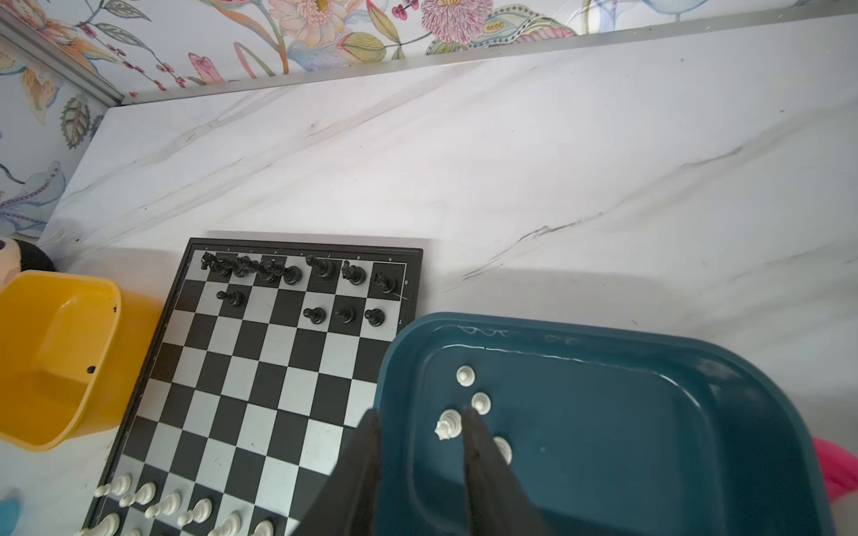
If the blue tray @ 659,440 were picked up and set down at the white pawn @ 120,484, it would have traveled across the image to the left.
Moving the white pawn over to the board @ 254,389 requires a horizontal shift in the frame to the right.
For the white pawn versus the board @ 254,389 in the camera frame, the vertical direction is down.
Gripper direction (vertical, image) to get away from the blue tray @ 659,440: up.
